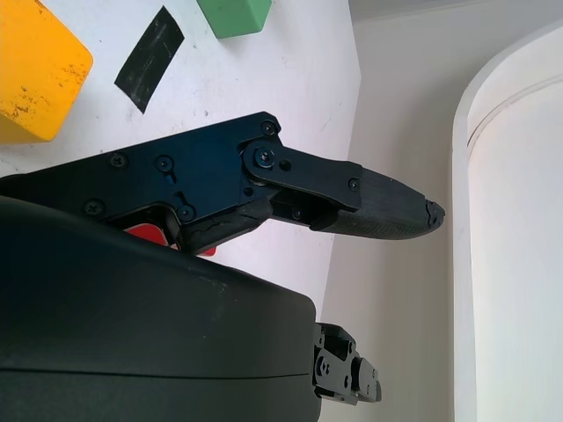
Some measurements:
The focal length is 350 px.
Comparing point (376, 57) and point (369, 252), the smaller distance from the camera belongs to point (369, 252).
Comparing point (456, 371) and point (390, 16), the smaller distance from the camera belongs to point (456, 371).
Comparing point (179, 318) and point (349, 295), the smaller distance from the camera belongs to point (179, 318).
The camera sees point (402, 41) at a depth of 94.3 centimeters.
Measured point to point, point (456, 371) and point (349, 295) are 24.7 centimeters apart.
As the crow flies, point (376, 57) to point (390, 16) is 16.1 centimeters.
